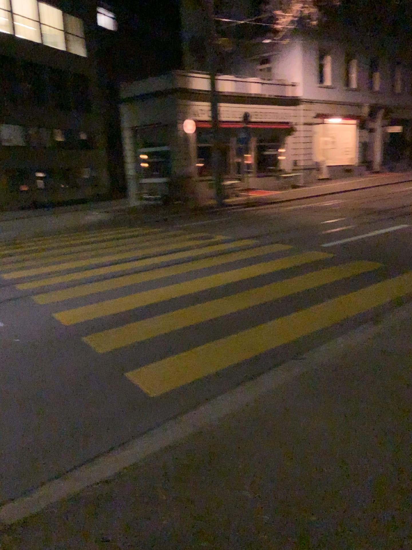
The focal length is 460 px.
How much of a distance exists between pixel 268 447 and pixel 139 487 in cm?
81

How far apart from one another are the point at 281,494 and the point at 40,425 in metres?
1.86

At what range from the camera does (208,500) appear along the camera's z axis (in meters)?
2.33

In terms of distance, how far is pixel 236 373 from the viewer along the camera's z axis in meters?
3.98

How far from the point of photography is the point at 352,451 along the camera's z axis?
2.69 m

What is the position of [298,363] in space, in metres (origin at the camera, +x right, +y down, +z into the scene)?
(0.83, 0.84, 4.09)

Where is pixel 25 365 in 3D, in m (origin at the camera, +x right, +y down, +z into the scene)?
(-1.67, 0.90, 4.25)

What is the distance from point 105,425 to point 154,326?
1767 millimetres

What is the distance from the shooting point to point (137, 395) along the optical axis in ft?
12.1

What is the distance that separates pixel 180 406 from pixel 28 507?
133cm

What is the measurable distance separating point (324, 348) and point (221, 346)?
99 centimetres

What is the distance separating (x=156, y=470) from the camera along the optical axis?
266 cm

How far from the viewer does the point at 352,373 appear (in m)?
3.74

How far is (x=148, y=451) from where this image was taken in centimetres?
290

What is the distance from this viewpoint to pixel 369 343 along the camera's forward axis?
433 cm

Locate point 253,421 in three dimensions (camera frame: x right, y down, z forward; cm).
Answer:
(33, 104, 313)

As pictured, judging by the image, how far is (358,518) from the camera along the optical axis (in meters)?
2.14
